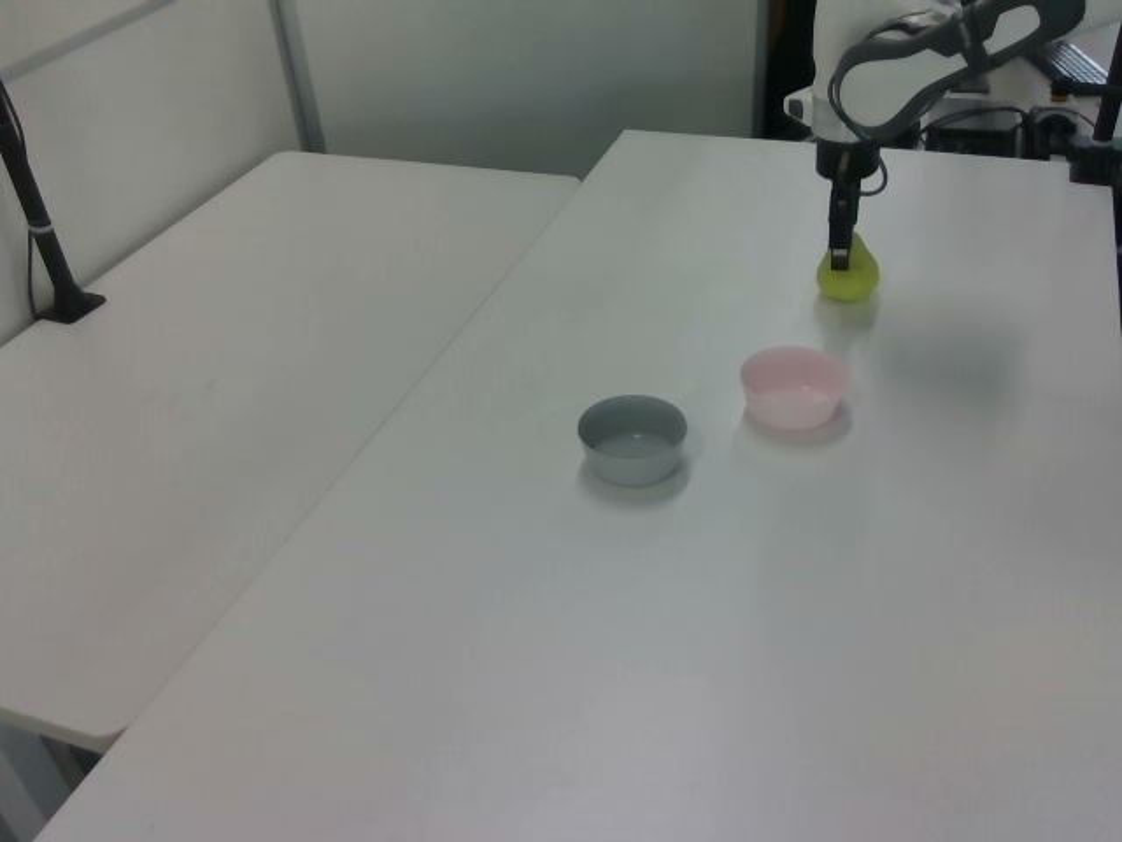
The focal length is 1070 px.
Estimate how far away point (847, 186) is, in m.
1.281
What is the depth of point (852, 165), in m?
1.264
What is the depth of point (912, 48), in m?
1.046
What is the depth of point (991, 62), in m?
1.012
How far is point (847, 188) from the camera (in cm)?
128.2
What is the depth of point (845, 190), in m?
1.284
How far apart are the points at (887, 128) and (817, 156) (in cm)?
18.6
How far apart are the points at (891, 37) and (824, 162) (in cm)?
20.8
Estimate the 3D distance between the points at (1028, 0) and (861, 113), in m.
0.186
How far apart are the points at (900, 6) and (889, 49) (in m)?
0.106
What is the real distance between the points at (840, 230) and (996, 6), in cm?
34.1
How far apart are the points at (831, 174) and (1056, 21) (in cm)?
34.5
